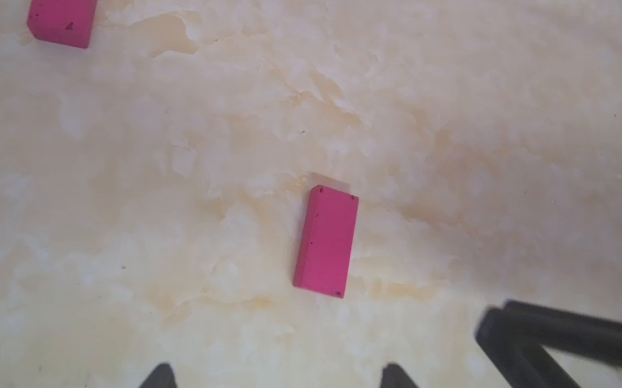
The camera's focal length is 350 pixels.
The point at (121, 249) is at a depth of 186 millimetres.
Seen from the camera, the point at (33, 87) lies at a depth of 183 millimetres.
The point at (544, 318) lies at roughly 131 millimetres from the camera.
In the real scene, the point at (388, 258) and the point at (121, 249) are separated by 166 millimetres, point to point.
